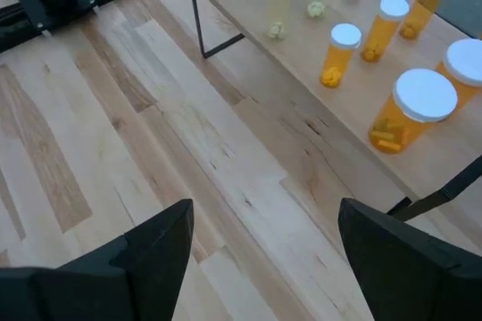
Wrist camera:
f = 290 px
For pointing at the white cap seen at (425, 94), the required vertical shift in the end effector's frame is up.
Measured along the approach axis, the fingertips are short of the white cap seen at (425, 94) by 12.4 cm.
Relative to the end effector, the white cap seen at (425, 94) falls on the right.
